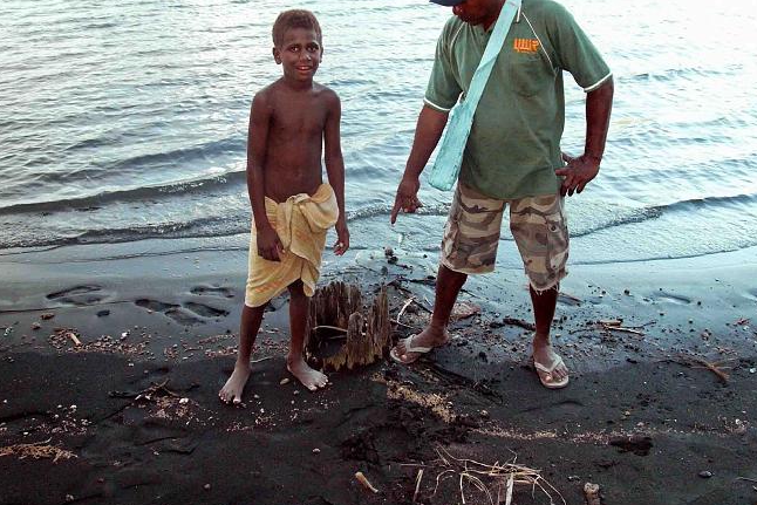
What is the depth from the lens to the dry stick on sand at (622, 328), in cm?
518.8
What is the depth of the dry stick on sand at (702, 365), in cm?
466.0
